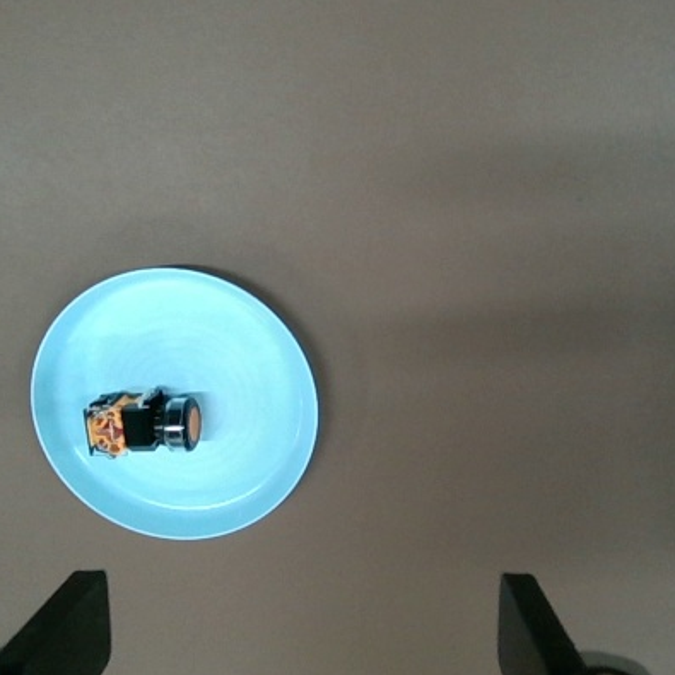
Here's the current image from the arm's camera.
For the light blue plate @ [178, 330], the width is 18.4 cm.
The photo places the light blue plate @ [178, 330] at a depth of 42.3 cm.
